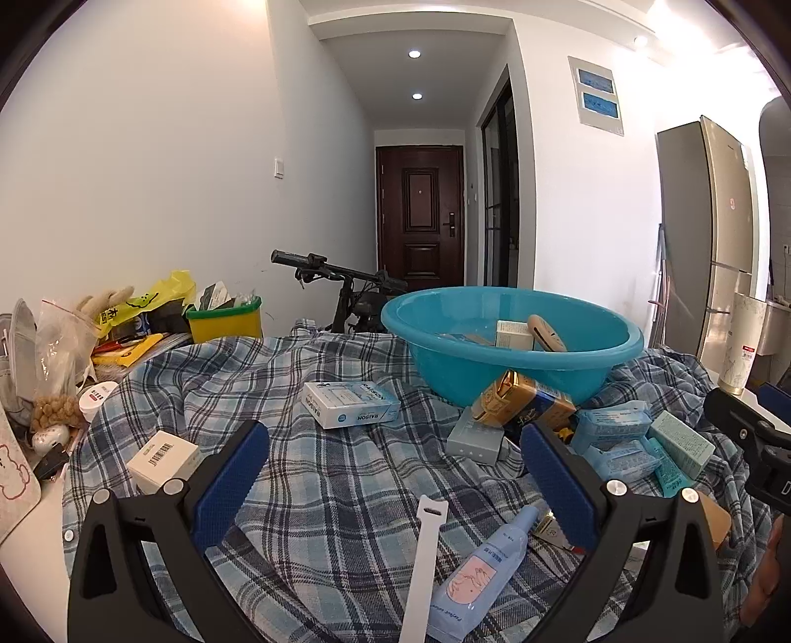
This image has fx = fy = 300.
<question>After the wrist spins the camera half a turn around its viewing axis, where would the blue tube be relative to the bicycle handlebar: left or right?
[a] left
[b] right</question>
<answer>a</answer>
<question>If the robot shifts sideways to the camera's right, does it go toward or away from the gold carton at column 519, row 403?
[a] away from
[b] toward</question>
<answer>b</answer>
<question>Which side of the bicycle handlebar is the blue tube not on, right or left?
[a] right
[b] left</question>
<answer>b</answer>
<question>Which side should I shove the gold carton at column 519, row 403 from, left or right, so it slides out of the frame across the closer side edge?
[a] left
[b] right</question>
<answer>a</answer>
